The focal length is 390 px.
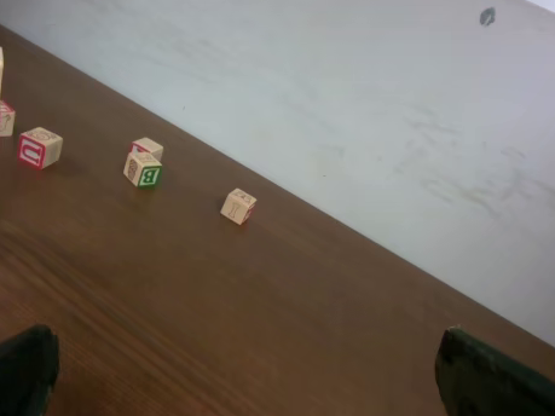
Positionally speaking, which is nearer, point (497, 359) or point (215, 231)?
point (497, 359)

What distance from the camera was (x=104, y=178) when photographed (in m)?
0.44

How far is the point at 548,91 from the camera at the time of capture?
1.693ft

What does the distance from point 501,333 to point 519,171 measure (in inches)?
8.95

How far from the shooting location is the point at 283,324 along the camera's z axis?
379 millimetres

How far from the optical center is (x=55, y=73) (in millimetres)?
627

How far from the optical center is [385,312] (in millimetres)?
479

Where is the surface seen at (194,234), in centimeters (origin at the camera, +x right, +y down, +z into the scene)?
(-9.4, 2.9, 43.3)

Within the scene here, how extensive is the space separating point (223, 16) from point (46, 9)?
0.35 meters

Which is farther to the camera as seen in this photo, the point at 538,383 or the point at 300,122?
the point at 300,122

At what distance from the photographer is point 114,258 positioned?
34.4cm

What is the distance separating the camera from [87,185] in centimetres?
41.4

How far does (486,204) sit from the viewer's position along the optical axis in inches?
22.85

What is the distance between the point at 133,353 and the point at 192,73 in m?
0.48

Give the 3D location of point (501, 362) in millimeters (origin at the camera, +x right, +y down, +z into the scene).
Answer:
(42, 29, 78)

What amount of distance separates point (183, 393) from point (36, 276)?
144 mm

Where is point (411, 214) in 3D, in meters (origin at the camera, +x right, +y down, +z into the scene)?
(0.202, 0.010, 0.613)

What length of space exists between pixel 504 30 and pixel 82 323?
0.57 metres

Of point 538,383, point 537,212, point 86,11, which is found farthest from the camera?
point 86,11

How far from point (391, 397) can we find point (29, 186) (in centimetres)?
39.7

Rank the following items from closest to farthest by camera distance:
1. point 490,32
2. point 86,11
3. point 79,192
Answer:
point 79,192 → point 490,32 → point 86,11

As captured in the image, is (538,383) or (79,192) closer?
(538,383)

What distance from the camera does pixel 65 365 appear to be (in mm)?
246
